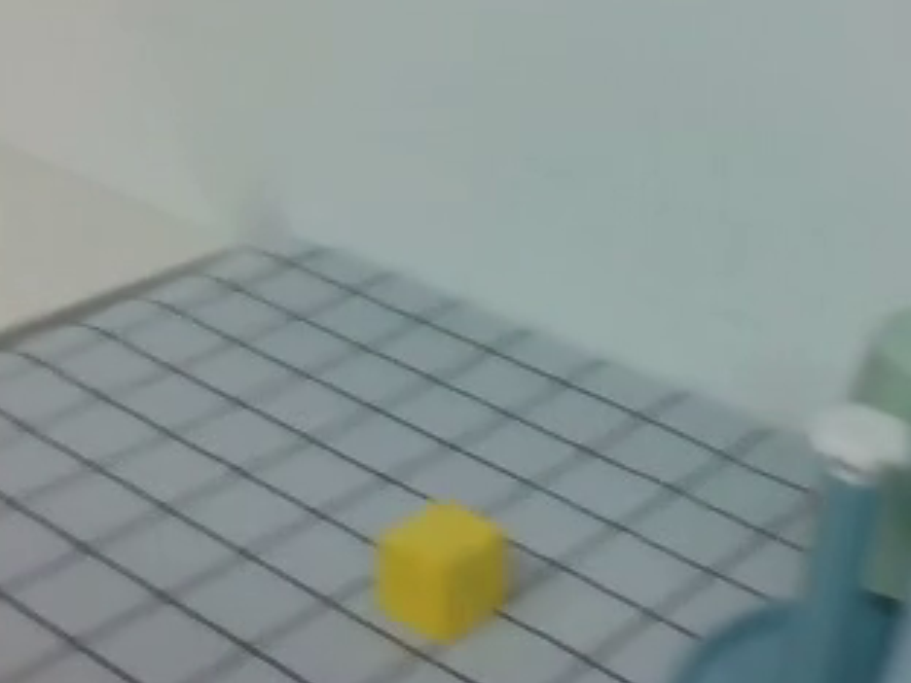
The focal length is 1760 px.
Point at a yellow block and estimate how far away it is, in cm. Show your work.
Pixel: (439, 556)
Opposite edges: (442, 503), (442, 637)
Apparent span = 637 - 503 = 134 px
Actual span ≈ 4.9 cm
Distance from the camera = focal length · actual span / apparent span = 1760 · 4.9 / 134 = 64.4 cm
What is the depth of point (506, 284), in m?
0.80
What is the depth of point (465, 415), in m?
0.74
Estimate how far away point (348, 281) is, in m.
0.84
